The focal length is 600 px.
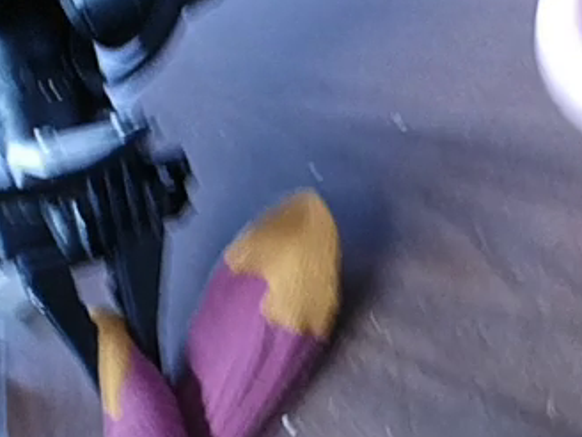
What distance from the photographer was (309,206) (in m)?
0.205

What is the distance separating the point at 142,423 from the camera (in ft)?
0.669

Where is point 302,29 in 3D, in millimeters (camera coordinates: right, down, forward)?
(6, -125, 387)

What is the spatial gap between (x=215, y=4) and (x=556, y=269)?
1.925ft

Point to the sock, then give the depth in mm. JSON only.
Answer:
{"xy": [251, 309], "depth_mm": 207}

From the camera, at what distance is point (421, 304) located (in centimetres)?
17.9

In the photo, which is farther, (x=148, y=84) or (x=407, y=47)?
(x=148, y=84)

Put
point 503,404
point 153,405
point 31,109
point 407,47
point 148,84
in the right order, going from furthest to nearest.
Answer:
1. point 148,84
2. point 407,47
3. point 31,109
4. point 153,405
5. point 503,404

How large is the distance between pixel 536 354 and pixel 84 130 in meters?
0.195

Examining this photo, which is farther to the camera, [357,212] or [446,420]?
[357,212]

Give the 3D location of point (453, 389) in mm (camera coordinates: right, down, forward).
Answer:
(43, 46, 153)

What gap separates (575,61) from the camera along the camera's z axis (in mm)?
61

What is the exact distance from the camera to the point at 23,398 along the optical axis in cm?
44.4

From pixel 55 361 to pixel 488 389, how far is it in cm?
36.1

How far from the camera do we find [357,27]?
1.058 ft

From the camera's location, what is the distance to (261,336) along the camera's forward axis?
200 millimetres

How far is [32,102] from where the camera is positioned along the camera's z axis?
0.243m

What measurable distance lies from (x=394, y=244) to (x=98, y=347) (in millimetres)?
126
